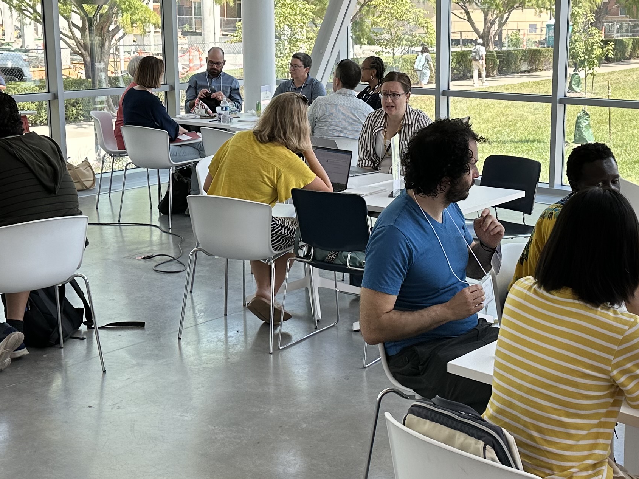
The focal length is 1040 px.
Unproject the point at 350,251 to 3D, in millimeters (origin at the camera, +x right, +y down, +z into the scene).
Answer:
(159, 61, 5252)

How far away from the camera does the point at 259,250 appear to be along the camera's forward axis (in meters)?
5.40

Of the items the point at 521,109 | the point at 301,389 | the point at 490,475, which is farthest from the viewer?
the point at 521,109

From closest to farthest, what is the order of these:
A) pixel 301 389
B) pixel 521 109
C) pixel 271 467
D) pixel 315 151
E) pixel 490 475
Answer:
pixel 490 475
pixel 271 467
pixel 301 389
pixel 315 151
pixel 521 109

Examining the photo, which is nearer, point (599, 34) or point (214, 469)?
point (214, 469)

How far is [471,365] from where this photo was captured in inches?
118

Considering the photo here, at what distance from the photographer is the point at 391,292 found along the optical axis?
133 inches

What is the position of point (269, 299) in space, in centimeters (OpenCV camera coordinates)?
(-28, 34, 604)

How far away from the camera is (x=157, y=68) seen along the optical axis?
26.9ft

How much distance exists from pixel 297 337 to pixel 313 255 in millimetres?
533

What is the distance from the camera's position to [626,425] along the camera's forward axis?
2.83 m

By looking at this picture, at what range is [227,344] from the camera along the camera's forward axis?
18.4ft

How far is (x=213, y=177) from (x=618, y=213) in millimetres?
3496

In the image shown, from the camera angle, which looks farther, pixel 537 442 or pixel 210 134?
pixel 210 134

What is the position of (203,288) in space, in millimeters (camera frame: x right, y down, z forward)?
(-733, 310, 6695)

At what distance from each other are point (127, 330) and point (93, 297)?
743mm

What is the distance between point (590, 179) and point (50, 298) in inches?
124

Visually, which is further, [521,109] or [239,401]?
[521,109]

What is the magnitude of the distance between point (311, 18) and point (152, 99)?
3.52m

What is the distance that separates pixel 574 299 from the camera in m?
2.45

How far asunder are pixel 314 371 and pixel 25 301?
1593 millimetres

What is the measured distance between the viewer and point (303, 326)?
5.92 m

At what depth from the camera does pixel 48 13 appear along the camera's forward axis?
389 inches
